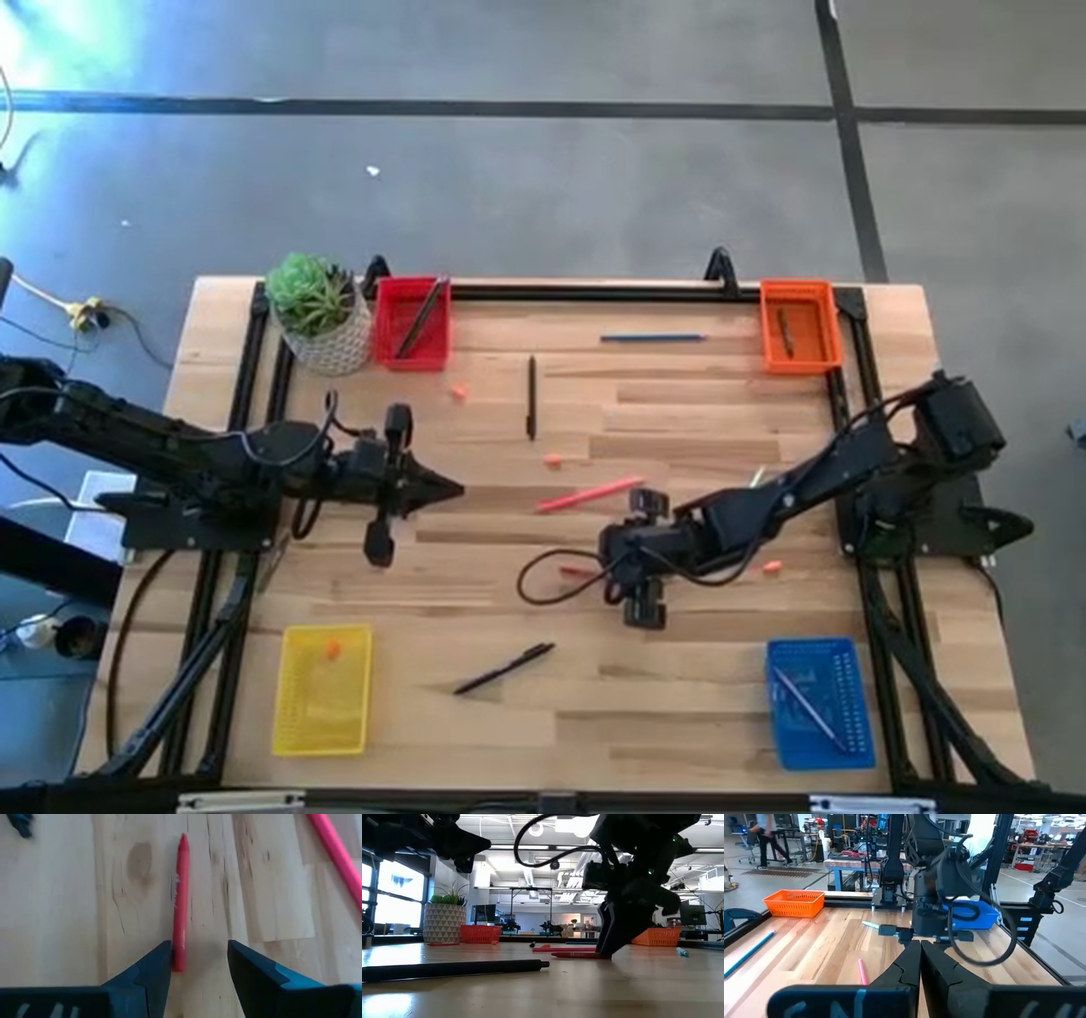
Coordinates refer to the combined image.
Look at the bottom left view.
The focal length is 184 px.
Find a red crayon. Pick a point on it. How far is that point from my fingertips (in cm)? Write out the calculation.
Where the fingertips would meet: pixel (202, 947), depth ≈ 10.9 cm
Red crayon: pixel (181, 899), depth ≈ 11.5 cm
Forward = object depth - fingertip depth = 11.5 - 10.9 = 0.6 cm
Right of the fingertips ≈ -1.3 cm
Down from the fingertips ≈ -2.9 cm
Distance = √(forward² + right² + down²) = √(0.6² + (-1.3)² + (-2.9)²) = 3.2 cm
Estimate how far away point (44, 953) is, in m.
0.111
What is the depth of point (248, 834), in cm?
12.6
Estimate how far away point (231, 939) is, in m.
0.113
